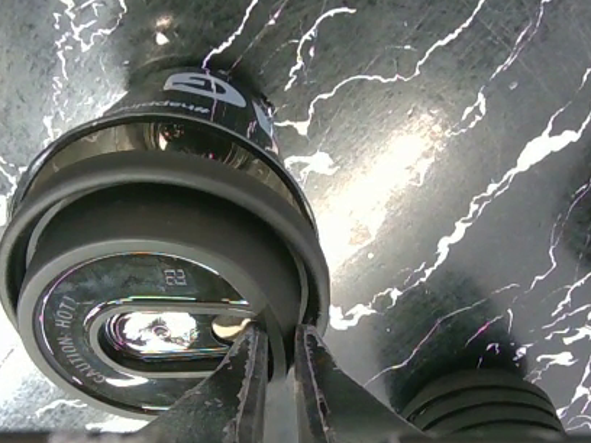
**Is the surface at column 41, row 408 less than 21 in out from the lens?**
Yes

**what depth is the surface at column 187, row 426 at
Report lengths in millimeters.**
78 mm

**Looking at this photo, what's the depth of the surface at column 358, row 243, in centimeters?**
27.7 cm

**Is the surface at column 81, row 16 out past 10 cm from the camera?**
Yes

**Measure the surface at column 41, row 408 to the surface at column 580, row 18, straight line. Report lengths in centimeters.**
33.8 cm

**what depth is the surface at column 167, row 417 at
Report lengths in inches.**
3.3 in

